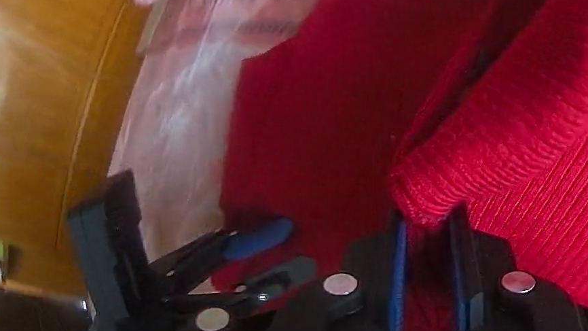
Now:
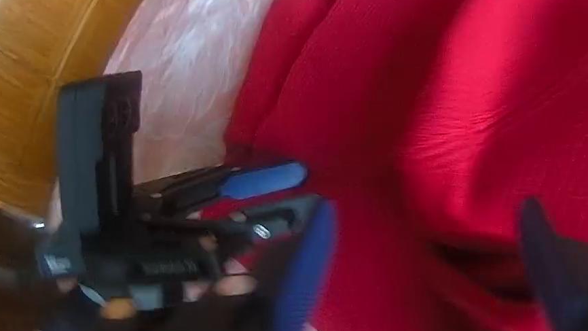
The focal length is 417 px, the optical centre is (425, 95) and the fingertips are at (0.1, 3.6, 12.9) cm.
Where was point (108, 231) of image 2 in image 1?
[136, 314]
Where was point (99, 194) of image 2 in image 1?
[121, 287]
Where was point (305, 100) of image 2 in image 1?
[279, 162]
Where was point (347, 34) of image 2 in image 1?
[307, 92]
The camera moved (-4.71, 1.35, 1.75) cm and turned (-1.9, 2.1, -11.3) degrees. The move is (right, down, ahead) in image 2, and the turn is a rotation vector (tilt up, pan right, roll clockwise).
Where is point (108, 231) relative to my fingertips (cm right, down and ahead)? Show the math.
In image 1: (136, 314)
Lens distortion: too large to triangulate
Depth ≈ 15.0 cm
Right of the camera ≈ -15.3 cm
Down from the camera ≈ 6.5 cm
From the fingertips = (right, down, depth) - fingertips = (-15.3, 6.5, 15.0) - (0.1, 3.6, 12.9) = (-15.4, 2.9, 2.1) cm
Between the fingers? no
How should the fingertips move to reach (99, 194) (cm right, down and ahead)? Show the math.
In image 1: (121, 287)
Lens distortion: too large to triangulate
Depth ≈ 14.9 cm
Right of the camera ≈ -15.5 cm
Down from the camera ≈ 4.7 cm
From the fingertips = (right, down, depth) - fingertips = (-15.5, 4.7, 14.9) - (0.1, 3.6, 12.9) = (-15.6, 1.1, 2.0) cm
Between the fingers? no
